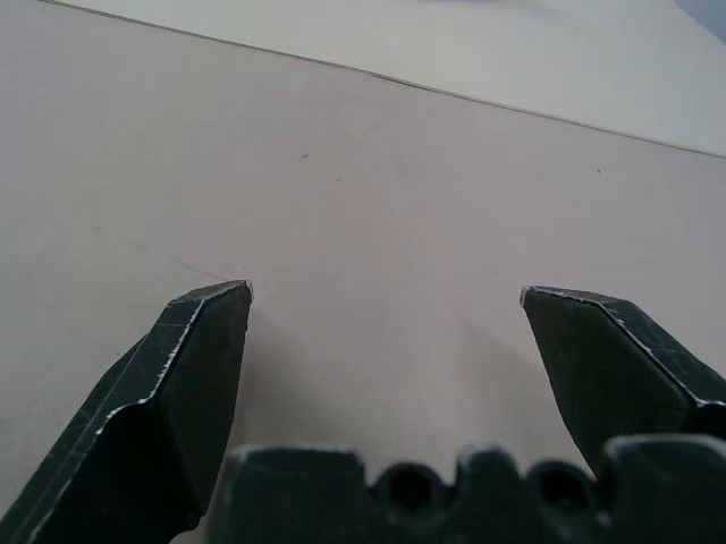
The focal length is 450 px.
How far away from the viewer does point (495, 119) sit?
0.692 ft

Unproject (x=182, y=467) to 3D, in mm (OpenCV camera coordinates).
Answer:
(-25, 27, 61)

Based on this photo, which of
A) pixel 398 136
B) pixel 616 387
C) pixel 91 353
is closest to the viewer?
pixel 616 387

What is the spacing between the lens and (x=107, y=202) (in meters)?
0.12

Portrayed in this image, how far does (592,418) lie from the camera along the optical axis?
0.08m

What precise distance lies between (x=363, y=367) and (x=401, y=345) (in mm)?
13

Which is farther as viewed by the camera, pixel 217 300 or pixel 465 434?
pixel 465 434

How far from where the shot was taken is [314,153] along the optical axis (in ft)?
0.53

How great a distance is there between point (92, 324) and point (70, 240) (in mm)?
27

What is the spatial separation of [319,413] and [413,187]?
93mm

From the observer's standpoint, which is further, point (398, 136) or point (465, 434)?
point (398, 136)

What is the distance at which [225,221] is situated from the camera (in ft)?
0.43

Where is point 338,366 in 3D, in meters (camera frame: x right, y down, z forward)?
(-0.005, 0.024, 0.110)

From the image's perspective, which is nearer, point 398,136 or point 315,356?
point 315,356

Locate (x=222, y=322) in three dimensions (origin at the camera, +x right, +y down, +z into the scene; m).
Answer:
(-0.025, 0.010, 0.081)

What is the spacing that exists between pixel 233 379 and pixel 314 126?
115 mm

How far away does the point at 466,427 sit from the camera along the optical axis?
108mm

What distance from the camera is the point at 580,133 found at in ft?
0.74

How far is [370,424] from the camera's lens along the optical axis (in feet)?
0.34

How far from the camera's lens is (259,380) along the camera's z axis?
10.2 centimetres

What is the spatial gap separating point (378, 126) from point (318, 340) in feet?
0.34

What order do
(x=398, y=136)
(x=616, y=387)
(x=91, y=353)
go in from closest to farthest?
(x=616, y=387), (x=91, y=353), (x=398, y=136)
